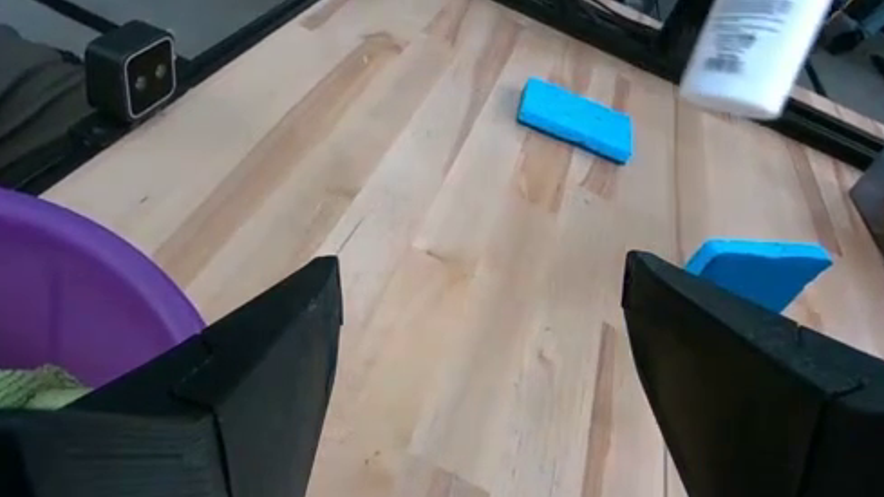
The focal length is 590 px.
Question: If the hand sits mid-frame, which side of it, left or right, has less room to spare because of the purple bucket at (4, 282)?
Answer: Left

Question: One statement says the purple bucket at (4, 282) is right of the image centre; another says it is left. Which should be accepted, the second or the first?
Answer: The second

